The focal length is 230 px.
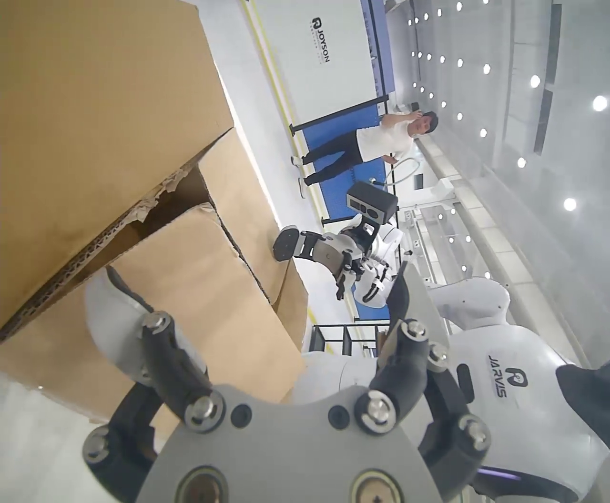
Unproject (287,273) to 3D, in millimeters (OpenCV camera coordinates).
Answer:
(-8, 31, 391)

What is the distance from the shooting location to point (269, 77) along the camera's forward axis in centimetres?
244.4

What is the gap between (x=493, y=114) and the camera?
4.945 metres

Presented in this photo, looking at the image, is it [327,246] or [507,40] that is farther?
[507,40]

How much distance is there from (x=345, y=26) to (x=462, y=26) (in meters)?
5.634

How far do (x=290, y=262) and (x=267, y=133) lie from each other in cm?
224.5

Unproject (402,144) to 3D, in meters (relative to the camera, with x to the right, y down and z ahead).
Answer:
(1.242, -1.242, 2.499)

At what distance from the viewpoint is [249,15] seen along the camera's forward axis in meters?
2.121

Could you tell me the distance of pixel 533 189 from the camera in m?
4.724

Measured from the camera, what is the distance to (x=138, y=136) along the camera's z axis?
152mm

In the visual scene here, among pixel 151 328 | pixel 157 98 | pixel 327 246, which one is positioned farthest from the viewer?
pixel 327 246

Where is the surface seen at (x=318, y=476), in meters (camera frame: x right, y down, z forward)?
(0.006, 0.050, 0.049)

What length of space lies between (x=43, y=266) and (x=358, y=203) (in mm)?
316

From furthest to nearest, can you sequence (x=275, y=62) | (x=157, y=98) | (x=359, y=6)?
(x=275, y=62) → (x=359, y=6) → (x=157, y=98)

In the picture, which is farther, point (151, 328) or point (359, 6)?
point (359, 6)

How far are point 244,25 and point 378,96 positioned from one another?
1.512 m

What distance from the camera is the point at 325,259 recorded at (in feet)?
1.189

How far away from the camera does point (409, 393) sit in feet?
0.215

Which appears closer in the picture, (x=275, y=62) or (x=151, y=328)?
(x=151, y=328)

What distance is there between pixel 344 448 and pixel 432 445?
1.45 inches

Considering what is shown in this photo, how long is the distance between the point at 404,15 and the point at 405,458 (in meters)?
8.345

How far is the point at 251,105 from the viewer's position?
2041mm

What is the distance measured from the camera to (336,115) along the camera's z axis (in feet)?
8.466
